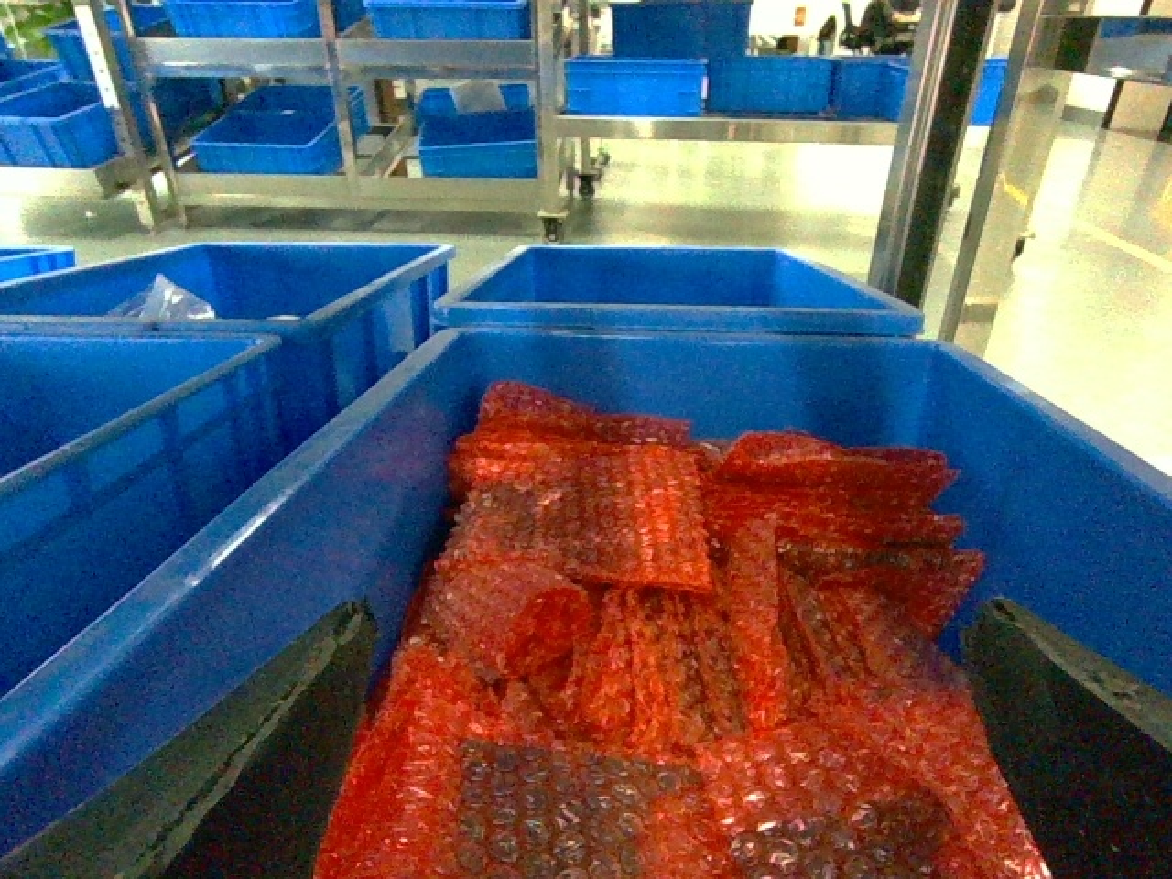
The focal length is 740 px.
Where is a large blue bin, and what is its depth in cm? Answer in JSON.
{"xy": [579, 288], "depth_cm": 94.4}
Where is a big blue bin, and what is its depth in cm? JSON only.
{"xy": [1068, 513], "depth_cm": 33.3}
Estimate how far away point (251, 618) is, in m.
0.235
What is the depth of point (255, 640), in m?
0.239
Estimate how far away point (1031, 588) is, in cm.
35.7
